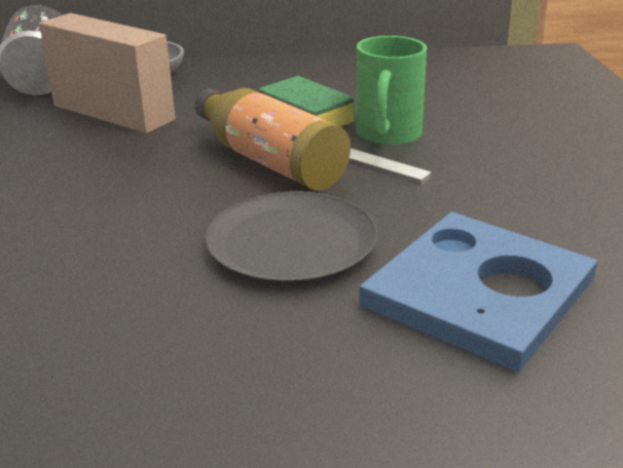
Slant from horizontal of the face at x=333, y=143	90 degrees
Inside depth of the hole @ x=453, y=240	0.4 inches
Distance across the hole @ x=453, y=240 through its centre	1.4 inches
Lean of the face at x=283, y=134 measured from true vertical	42 degrees
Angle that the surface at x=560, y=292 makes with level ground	0 degrees
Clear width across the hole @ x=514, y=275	2.1 inches
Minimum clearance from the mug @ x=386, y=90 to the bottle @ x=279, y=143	1.8 inches
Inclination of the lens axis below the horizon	31 degrees
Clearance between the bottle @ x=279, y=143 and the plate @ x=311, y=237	0.4 inches
